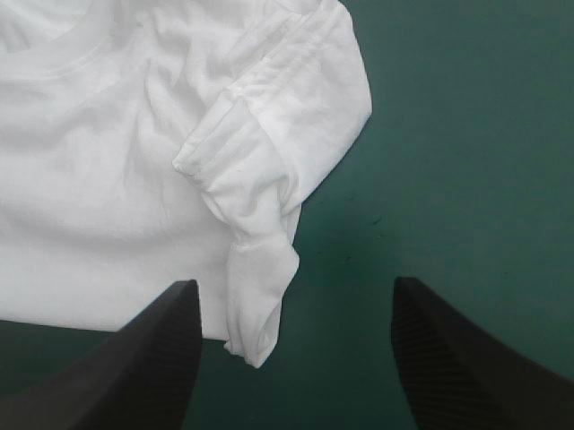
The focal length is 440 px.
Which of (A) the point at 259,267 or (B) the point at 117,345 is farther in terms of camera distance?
(A) the point at 259,267

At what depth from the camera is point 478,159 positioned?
0.295 metres

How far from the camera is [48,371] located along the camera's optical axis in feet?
1.022

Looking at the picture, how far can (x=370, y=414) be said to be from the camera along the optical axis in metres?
0.292

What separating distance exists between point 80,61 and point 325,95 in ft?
0.576

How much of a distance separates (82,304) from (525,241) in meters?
0.301

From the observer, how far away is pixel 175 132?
31.1cm

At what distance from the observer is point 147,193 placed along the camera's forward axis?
12.20 inches

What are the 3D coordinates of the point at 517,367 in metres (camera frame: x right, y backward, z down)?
(0.039, -0.076, 0.029)

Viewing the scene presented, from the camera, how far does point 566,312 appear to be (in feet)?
0.935

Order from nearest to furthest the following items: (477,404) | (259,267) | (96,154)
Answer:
(477,404)
(259,267)
(96,154)

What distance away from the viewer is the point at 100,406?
0.216ft

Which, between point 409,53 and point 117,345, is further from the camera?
point 409,53

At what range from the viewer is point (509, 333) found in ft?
0.943

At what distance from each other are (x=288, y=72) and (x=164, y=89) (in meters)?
0.088

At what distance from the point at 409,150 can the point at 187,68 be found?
163 mm

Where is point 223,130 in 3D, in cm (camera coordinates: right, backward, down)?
(-3.8, -27.4, -4.0)

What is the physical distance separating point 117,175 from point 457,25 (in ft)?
0.837

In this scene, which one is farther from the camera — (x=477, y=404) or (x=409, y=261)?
(x=409, y=261)

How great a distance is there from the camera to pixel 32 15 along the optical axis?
0.328 m

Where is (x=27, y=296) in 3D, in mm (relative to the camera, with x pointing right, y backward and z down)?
(-181, -314, 71)

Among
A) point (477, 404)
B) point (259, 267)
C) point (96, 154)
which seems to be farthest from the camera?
point (96, 154)

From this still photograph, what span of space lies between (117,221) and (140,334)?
237 mm
